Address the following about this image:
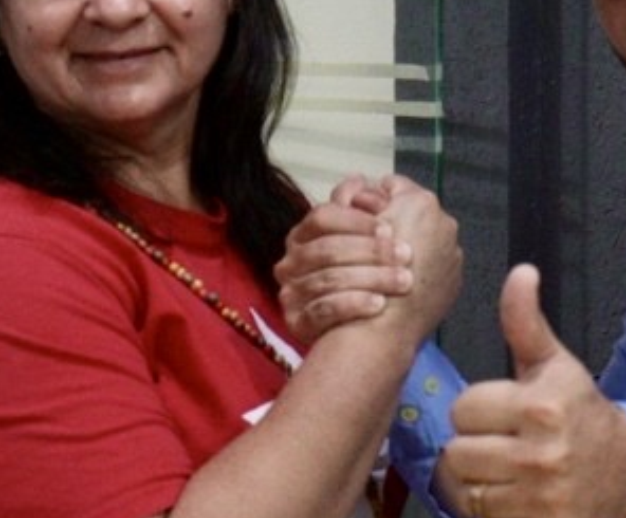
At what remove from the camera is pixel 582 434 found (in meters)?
1.08

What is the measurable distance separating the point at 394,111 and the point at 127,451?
2.01 meters

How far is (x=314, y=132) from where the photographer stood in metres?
3.37

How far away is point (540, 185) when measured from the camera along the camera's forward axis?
10.4ft

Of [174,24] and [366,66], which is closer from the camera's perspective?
[174,24]

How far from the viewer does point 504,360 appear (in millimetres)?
3224

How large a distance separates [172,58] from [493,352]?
1.76m

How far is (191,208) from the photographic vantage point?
5.43ft

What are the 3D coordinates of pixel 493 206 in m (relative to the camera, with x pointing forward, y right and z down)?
(3.18, 0.32, -0.09)

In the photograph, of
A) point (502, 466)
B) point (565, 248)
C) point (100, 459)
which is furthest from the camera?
point (565, 248)

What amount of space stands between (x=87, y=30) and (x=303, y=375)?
1.16 feet

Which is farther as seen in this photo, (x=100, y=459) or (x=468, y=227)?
(x=468, y=227)

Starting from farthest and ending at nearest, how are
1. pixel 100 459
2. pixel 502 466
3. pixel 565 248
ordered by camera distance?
1. pixel 565 248
2. pixel 100 459
3. pixel 502 466

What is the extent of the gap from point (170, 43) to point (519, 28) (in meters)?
1.67

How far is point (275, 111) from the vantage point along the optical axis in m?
1.79

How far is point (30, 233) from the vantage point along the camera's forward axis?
141 cm

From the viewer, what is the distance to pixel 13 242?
140 cm

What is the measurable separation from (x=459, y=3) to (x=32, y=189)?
1845 millimetres

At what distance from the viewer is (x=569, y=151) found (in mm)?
3115

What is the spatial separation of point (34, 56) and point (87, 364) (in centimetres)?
30

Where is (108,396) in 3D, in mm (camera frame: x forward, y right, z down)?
(1355, -151, 102)

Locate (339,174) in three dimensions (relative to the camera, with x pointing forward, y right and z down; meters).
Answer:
(3.37, 0.05, -0.16)
